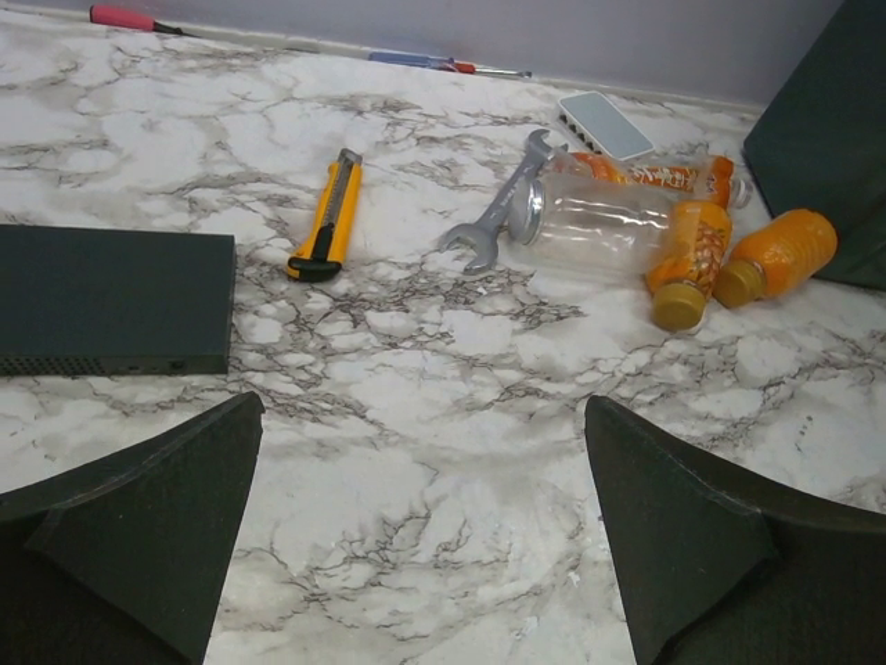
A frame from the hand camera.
> How is the lid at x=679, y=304 positioned relative to the gripper's fingertips? Answer with x, y, z in cm, where the camera axes are x right, y down, z forward.
(19.5, -4.7, 29.0)
